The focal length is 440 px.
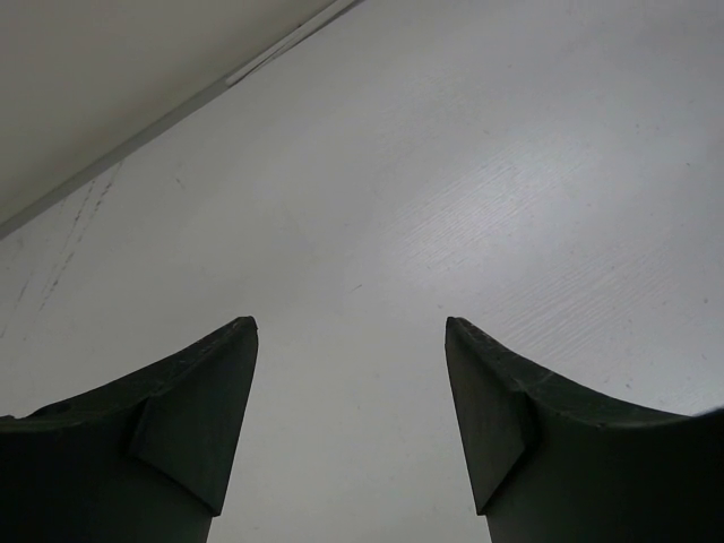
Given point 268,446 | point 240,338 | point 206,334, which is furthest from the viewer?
point 206,334

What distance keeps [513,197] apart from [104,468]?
1.386 feet

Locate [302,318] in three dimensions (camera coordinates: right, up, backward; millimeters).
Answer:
(-62, -40, -436)

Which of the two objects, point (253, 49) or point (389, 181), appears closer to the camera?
point (389, 181)

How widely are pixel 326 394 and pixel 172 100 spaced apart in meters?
0.370

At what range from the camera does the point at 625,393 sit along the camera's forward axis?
38.7cm

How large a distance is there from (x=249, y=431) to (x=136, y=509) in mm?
373

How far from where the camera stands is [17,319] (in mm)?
475

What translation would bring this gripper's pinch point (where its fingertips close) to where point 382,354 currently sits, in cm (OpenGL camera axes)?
(2.3, -5.6, -27.1)

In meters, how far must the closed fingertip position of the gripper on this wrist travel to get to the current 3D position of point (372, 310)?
0.280

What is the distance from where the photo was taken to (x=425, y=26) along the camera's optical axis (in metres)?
0.475

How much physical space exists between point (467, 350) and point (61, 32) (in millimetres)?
449

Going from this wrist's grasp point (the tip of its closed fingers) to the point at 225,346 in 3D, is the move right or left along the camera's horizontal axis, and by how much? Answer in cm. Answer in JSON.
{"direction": "left", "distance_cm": 3.1}

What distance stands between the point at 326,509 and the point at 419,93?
420 millimetres

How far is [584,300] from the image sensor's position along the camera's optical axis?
405 mm

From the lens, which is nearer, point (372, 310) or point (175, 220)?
point (372, 310)

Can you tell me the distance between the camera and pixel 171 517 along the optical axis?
3.39 inches

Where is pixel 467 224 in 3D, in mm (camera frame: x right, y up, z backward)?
(100, 52, -431)

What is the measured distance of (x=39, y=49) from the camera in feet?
1.233

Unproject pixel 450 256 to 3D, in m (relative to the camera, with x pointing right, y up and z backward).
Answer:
(0.083, 0.021, -0.428)

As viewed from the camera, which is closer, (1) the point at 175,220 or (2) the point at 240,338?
(2) the point at 240,338

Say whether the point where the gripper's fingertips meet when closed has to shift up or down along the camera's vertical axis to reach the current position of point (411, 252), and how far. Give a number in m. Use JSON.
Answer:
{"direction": "up", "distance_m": 0.041}

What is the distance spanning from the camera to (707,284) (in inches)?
15.50

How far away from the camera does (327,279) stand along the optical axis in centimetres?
44.0

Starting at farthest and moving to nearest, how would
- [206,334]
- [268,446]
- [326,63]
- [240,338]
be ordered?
[326,63] → [206,334] → [268,446] → [240,338]

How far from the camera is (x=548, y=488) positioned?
0.220ft

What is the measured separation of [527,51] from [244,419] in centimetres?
46.8
